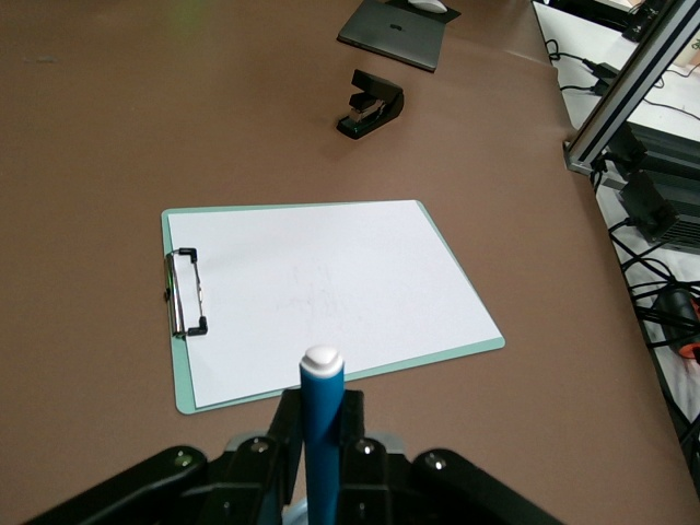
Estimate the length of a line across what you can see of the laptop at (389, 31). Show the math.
Real span ≈ 20.9 cm
Opposite edges: (350, 18), (439, 48)
Apparent span = √((439 − 350)² + (48 − 18)²) = 94 px
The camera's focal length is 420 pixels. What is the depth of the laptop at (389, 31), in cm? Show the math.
Depth = focal length × real span ÷ apparent span = 420 × 20.9 ÷ 94 = 93.4 cm
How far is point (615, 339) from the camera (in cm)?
47.3
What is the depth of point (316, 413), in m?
0.148
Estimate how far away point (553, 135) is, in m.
0.802
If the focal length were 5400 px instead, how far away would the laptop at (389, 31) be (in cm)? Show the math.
Depth = focal length × real span ÷ apparent span = 5400 × 20.9 ÷ 94 = 1200.6 cm
